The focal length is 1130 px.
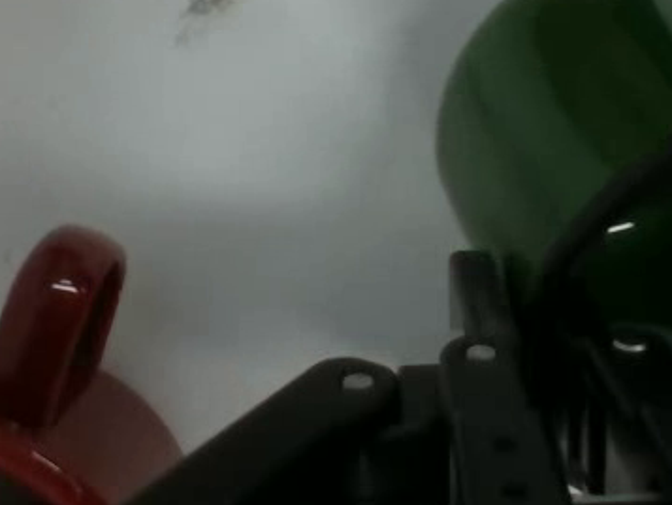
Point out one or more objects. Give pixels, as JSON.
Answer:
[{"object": "green mug", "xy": [575, 110]}]

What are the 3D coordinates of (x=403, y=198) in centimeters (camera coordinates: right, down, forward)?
(1.6, -1.3, 27.6)

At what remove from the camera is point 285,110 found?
0.271m

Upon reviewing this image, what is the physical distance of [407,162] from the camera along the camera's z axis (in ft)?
0.901

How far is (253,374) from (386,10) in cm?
9.4

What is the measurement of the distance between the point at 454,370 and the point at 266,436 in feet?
0.084

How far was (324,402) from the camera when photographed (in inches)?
5.48

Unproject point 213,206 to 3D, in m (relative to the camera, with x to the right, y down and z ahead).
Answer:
(-0.029, -0.011, 0.273)

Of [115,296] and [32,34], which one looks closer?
[115,296]

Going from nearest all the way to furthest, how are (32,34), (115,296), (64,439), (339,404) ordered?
(339,404)
(64,439)
(115,296)
(32,34)

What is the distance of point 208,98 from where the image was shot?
0.269 meters

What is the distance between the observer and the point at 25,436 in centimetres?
19.0

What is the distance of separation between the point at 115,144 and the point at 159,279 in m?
0.034

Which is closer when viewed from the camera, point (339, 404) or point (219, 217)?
point (339, 404)

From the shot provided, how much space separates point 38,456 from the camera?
0.185m

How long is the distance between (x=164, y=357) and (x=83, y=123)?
2.34 inches

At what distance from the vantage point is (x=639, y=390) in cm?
13.8

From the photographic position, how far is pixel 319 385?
0.471 feet
